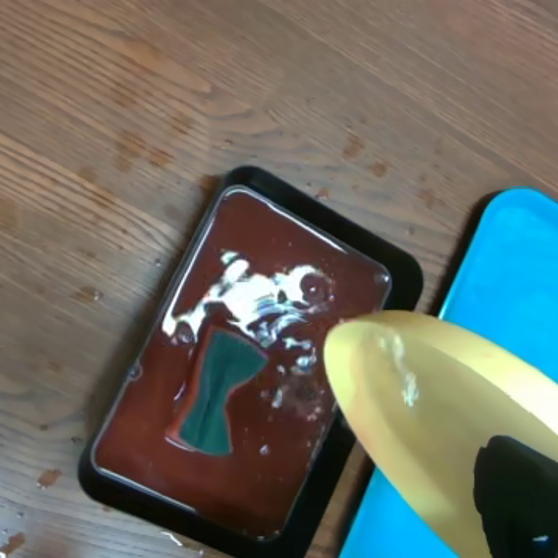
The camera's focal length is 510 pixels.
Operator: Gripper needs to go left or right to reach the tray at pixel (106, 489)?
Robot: left
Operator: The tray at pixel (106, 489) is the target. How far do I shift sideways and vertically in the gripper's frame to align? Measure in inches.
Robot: 3.8 in to the left and 9.4 in down
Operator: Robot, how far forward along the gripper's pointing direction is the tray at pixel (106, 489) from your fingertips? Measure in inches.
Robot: 7.9 in
